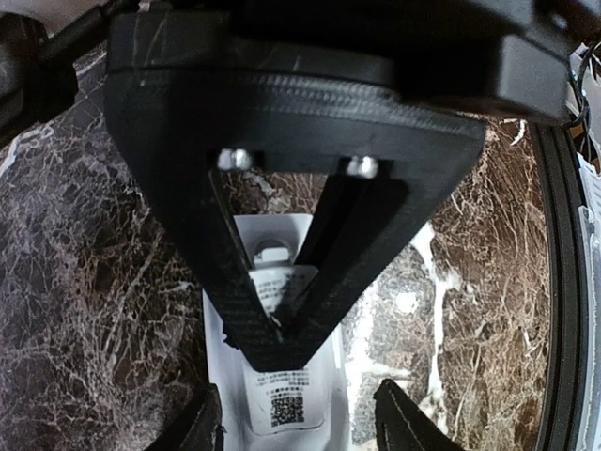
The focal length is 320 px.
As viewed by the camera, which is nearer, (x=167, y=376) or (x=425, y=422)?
(x=425, y=422)

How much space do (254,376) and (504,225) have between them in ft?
0.56

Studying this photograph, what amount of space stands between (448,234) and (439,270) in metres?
0.02

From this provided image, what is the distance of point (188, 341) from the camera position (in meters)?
0.11

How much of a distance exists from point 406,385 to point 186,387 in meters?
0.09

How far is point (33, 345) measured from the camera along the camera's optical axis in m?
0.10

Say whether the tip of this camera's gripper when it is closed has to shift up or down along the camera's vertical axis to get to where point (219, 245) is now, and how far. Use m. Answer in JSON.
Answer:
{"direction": "up", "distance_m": 0.050}

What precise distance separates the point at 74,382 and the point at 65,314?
28 millimetres

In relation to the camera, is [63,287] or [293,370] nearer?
[293,370]

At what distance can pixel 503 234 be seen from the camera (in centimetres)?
16.7

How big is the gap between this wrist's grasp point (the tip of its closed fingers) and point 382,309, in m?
0.06

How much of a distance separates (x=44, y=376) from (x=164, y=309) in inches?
2.45

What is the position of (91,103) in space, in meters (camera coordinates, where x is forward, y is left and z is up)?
(0.138, 0.106, 0.065)

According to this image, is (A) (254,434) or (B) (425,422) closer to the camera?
(B) (425,422)

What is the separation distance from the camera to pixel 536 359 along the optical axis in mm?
144

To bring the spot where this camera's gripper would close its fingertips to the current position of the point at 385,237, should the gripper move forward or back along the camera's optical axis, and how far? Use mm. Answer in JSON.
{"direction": "back", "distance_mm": 29}

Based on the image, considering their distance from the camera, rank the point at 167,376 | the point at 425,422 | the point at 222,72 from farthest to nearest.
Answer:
the point at 167,376 → the point at 425,422 → the point at 222,72

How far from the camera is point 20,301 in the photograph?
0.331 feet

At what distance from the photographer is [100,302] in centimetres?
11.1

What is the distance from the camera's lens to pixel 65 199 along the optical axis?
0.12 metres

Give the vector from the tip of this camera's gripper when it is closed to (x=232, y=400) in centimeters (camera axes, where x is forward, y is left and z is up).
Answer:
(0.2, 2.2, -0.3)

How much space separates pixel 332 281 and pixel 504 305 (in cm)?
13.9

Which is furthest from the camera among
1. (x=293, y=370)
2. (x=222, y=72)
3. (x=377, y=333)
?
(x=377, y=333)

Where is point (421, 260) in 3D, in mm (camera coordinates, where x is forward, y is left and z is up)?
(148, -62, -16)

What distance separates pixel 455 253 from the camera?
15.4 cm

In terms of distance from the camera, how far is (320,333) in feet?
0.26

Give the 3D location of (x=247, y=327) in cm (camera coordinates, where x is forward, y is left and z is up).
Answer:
(7.5, 1.1, -2.4)
